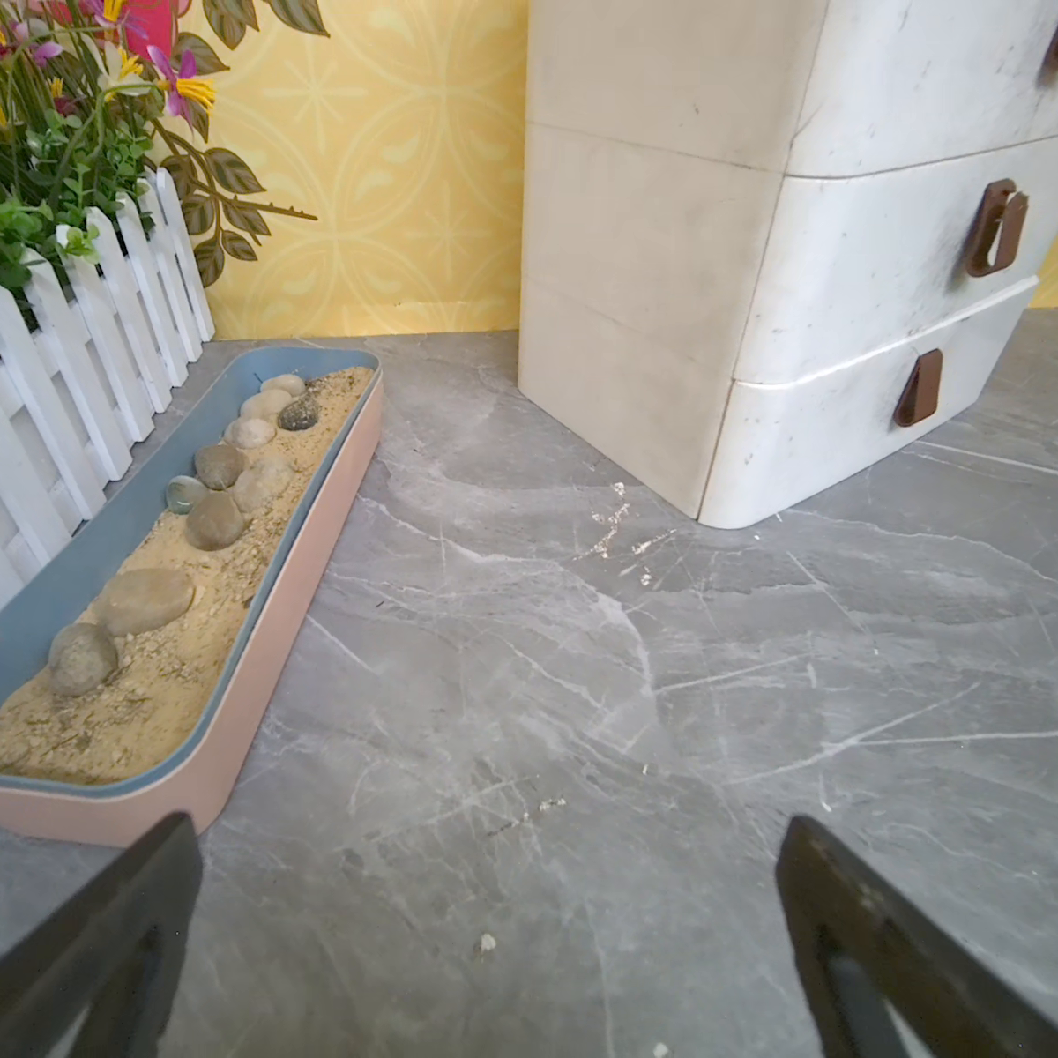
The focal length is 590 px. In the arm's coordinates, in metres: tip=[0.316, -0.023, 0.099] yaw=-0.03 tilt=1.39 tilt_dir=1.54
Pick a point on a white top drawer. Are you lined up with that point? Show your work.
White top drawer: pixel (929, 82)
Where the gripper would land if it went straight down: (477, 1040)
Gap right in the picture ≈ 0.160 m
Gap up in the picture ≈ 0.210 m
Picture right, in the arm's axes = (cos(yaw), sin(yaw)) = (cos(-0.03), sin(-0.03)) = (1.000, -0.030)
Picture up, in the arm's axes = (-sin(yaw), cos(yaw)) = (0.030, 1.000)
Move = gap right * picture right + gap up * picture up = 0.160 * (1.000, -0.030) + 0.210 * (0.030, 1.000) = (0.166, 0.205) m
New position = tip + move = (0.316, -0.023) + (0.166, 0.205) = (0.482, 0.182) m
Distance to move = sqrt(0.166^2 + 0.205^2) = 0.264 m
Lined up (within 0.02 m)? 0.264 >= 0.02, so no
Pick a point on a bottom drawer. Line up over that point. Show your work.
Bottom drawer: pixel (806, 431)
Where the gripper would land if it went straight down: (477, 1040)
Gap right in the picture ≈ 0.159 m
Gap up in the picture ≈ 0.207 m
Picture right, in the arm's axes = (cos(yaw), sin(yaw)) = (cos(-0.03), sin(-0.03)) = (1.000, -0.030)
Picture up, in the arm's axes = (-sin(yaw), cos(yaw)) = (0.030, 1.000)
Move = gap right * picture right + gap up * picture up = 0.159 * (1.000, -0.030) + 0.207 * (0.030, 1.000) = (0.165, 0.202) m
New position = tip + move = (0.316, -0.023) + (0.165, 0.202) = (0.481, 0.179) m
Distance to move = sqrt(0.165^2 + 0.202^2) = 0.261 m
Lined up before moving (within 0.02 m)? 0.261 >= 0.02, so no
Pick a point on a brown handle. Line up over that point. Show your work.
Brown handle: pixel (1000, 218)
Where the gripper would land if it went straight down: (477, 1040)
Gap right in the picture ≈ 0.240 m
Gap up in the picture ≈ 0.249 m
Picture right, in the arm's axes = (cos(yaw), sin(yaw)) = (cos(-0.03), sin(-0.03)) = (1.000, -0.030)
Picture up, in the arm's axes = (-sin(yaw), cos(yaw)) = (0.030, 1.000)
Move = gap right * picture right + gap up * picture up = 0.240 * (1.000, -0.030) + 0.249 * (0.030, 1.000) = (0.247, 0.242) m
New position = tip + move = (0.316, -0.023) + (0.247, 0.242) = (0.563, 0.219) m
Distance to move = sqrt(0.247^2 + 0.242^2) = 0.346 m
Lined up before moving (within 0.02 m)? 0.346 >= 0.02, so no
